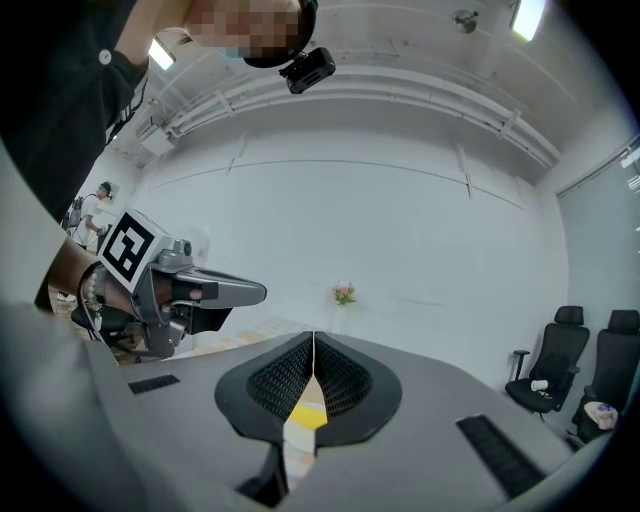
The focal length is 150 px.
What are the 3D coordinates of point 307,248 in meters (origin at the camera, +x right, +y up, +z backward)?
(-0.089, 0.051, -1.079)

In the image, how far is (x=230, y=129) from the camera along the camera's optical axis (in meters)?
1.54

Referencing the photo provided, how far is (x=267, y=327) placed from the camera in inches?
31.27

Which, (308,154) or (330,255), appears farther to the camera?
(308,154)

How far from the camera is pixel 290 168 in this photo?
121.5cm

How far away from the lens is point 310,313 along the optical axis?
3.308 ft

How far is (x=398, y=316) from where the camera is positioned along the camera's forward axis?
0.89 metres

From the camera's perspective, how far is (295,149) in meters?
1.25

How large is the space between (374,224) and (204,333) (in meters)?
1.76

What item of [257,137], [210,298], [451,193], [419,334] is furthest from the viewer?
[257,137]

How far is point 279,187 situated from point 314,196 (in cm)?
33.5

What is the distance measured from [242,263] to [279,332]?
67.8 cm

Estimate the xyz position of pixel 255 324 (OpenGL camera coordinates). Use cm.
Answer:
(-50.1, -53.8, -106.8)

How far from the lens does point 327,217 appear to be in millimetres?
1084

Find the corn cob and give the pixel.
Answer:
(306, 414)

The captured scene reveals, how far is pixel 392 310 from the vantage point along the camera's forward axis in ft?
2.96

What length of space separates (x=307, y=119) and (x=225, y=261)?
5.526 feet

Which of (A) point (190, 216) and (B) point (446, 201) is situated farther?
(A) point (190, 216)
